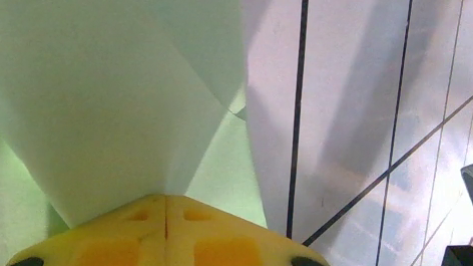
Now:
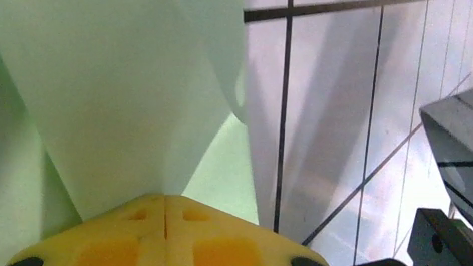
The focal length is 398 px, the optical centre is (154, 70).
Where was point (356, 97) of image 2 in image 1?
[381, 80]
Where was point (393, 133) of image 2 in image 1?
[424, 119]
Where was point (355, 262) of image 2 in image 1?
[379, 253]
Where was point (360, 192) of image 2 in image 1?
[385, 179]
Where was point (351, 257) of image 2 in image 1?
[374, 248]
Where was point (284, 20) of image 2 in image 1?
out of view
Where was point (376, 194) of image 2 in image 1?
[404, 182]
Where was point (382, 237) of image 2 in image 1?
[410, 228]
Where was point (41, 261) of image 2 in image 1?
on the gripper
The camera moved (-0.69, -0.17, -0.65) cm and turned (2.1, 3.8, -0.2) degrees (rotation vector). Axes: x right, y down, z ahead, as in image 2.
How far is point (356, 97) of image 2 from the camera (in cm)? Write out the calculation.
Match in image 1: (381, 80)
Lens distortion: small
With the camera's turn undone = (381, 80) rotated by (-2.1, -3.8, 0.2) degrees = (348, 95)
Shift in x = 348 - 356 = -8 px, too small to triangulate
Depth ≈ 19.1 cm
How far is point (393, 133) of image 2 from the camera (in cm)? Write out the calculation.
Match in image 1: (424, 119)
Lens distortion: small
With the camera's turn undone = (424, 119) rotated by (-2.1, -3.8, 0.2) degrees = (388, 132)
Shift in x = 388 - 393 = -5 px, too small to triangulate
Depth ≈ 25.4 cm
